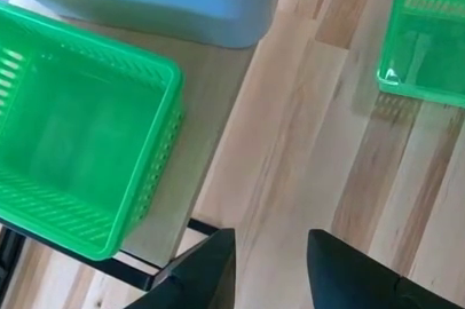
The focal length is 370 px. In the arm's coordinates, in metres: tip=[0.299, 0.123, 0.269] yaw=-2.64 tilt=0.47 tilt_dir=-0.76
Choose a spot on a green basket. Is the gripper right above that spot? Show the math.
Green basket: pixel (37, 133)
Going straight down, the gripper lands at: (298, 228)
Error right in the picture ≈ -0.184 m
Error up in the picture ≈ 0.072 m
Picture right, in the arm's axes = (cos(yaw), sin(yaw)) = (cos(-2.64), sin(-2.64)) = (-0.877, -0.481)
Picture up, in the arm's axes = (-sin(yaw), cos(yaw)) = (0.481, -0.877)
Move = error right * picture right + error up * picture up = -0.184 * (-0.877, -0.481) + 0.072 * (0.481, -0.877) = (0.196, 0.025) m
Goal = tip + move = (0.299, 0.123) + (0.196, 0.025) = (0.495, 0.148) m
Length of the move = sqrt(0.196^2 + 0.025^2) = 0.198 m
Lined up (within 0.02 m)? 0.198 >= 0.02, so no
